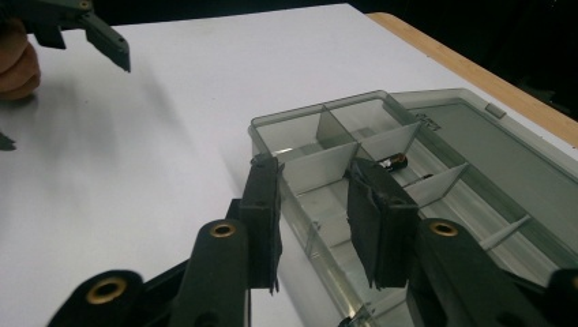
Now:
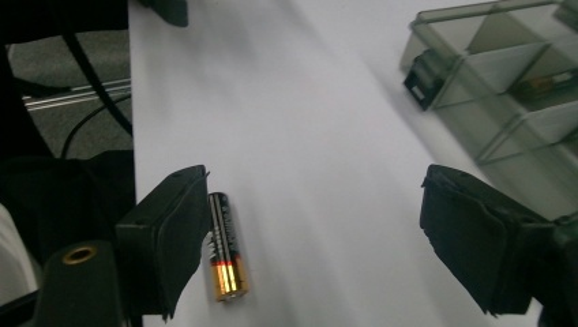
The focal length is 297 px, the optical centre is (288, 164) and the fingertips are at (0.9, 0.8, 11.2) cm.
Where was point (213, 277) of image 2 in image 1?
out of view
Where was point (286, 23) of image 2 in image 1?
[155, 119]
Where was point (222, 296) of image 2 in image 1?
out of view
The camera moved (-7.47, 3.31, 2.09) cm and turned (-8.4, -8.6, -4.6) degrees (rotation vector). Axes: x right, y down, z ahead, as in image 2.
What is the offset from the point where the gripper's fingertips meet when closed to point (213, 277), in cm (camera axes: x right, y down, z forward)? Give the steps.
In image 1: out of view, so can't triangulate
Depth by eye: about 12.8 cm
Right of the camera = (x - centre x) * depth / focal length = (213 - 288) * 12.8 / 297 = -3.2 cm
Down from the camera = (y - centre y) * depth / focal length = (277 - 164) * 12.8 / 297 = 4.9 cm
From the fingertips = (right, down, depth) - fingertips = (-3.2, 4.9, 12.8) - (0.9, 0.8, 11.2) = (-4.1, 4.1, 1.6) cm
Would closing now pinch that exact spot? no
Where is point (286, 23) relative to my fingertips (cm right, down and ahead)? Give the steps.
In image 1: (155, 119)
Lens distortion: small
With the camera's turn undone = (155, 119) rotated by (8.4, 8.6, 4.6) degrees = (207, 68)
Parallax in x = 207 - 286 = -79 px
Pixels from centre = 207 - 288 = -81 px
Depth = (focal length * move right - pixels from centre * move ahead) / parallax = (297 * (-7.47) - (-81) * 2.09) / (-79) = (-2218.59 - (-169.29)) / (-79) = -2049.3 / (-79) = 25.9 cm
Right of the camera = (x - centre x) * depth / focal length = (286 - 288) * 25.9 / 297 = -0.2 cm
Down from the camera = (y - centre y) * depth / focal length = (23 - 164) * 25.9 / 297 = -12.3 cm
From the fingertips = (right, down, depth) - fingertips = (-0.2, -12.3, 25.9) - (0.9, 0.8, 11.2) = (-1.1, -13.1, 14.7) cm
Would closing now pinch that exact spot? no
